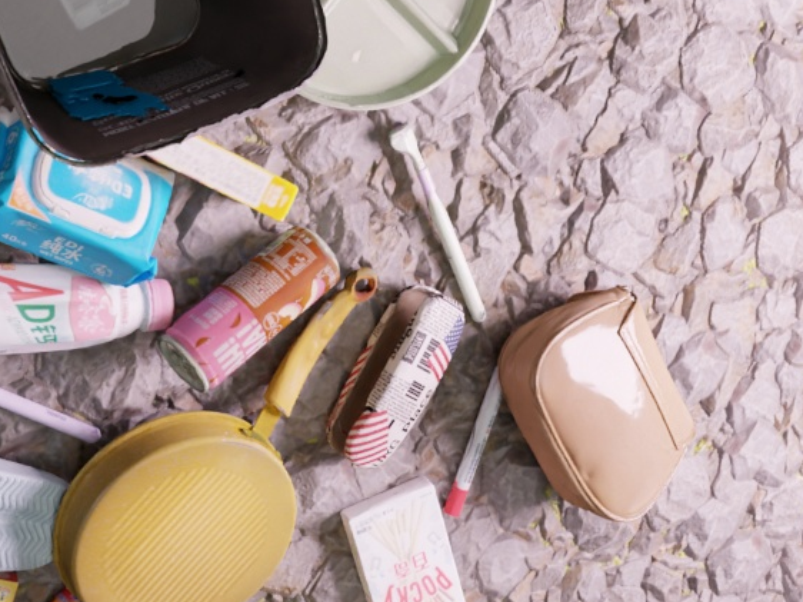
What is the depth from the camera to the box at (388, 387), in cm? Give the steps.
Edge pixels: (445, 294), (350, 461)
Actual span across the line of sight ~ 16.1 cm
Span in pixels = sqrt((445 - 350)**2 + (461 - 294)**2) = 192 px
Focal length ~ 1310 px
Distance = focal length * actual span / span in pixels = 1310 * 16.1 / 192 = 109.8 cm
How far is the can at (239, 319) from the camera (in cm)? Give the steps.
Edge pixels: (175, 371), (325, 242)
Actual span across the line of sight ~ 15.4 cm
Span in pixels = sqrt((325 - 175)**2 + (371 - 242)**2) = 198 px
Distance = focal length * actual span / span in pixels = 1310 * 15.4 / 198 = 101.9 cm
